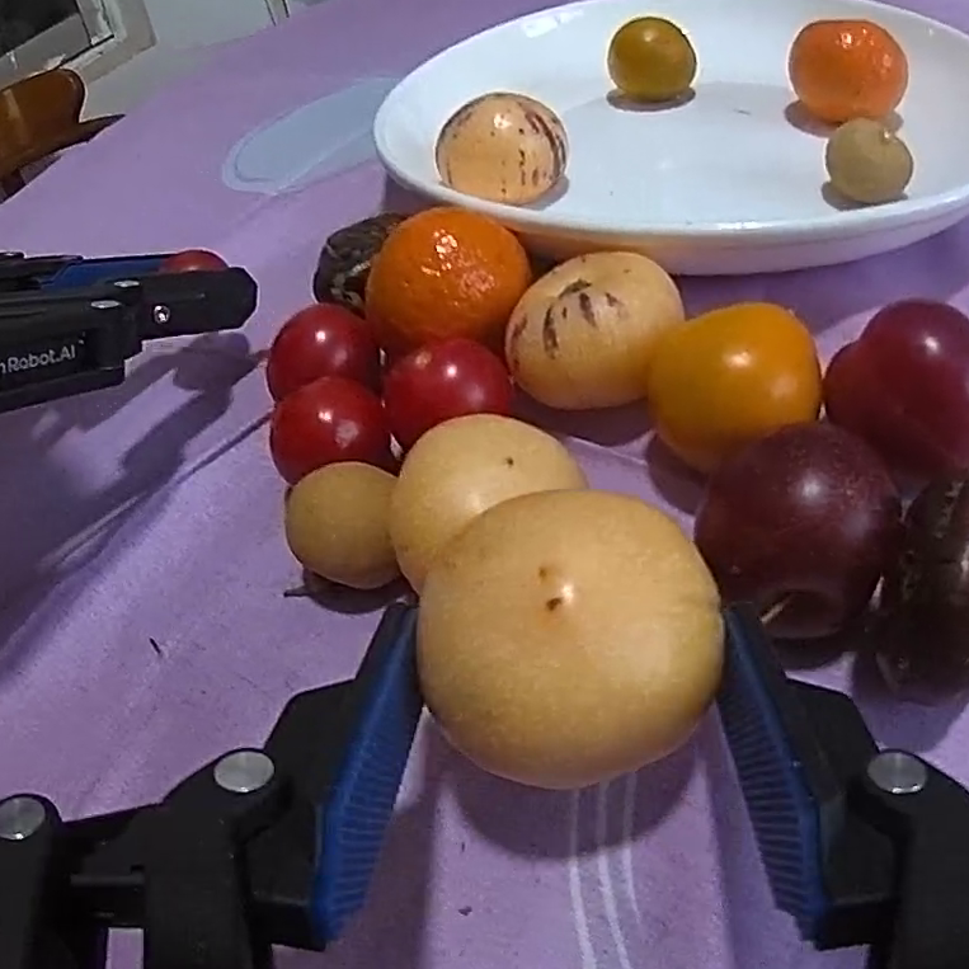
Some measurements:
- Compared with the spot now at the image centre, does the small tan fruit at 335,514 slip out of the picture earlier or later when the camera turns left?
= later
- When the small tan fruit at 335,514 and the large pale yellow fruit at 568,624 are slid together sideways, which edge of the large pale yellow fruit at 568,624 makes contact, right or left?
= left
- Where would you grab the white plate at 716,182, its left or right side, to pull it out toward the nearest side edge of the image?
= right
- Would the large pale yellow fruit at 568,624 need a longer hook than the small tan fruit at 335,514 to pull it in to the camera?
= no
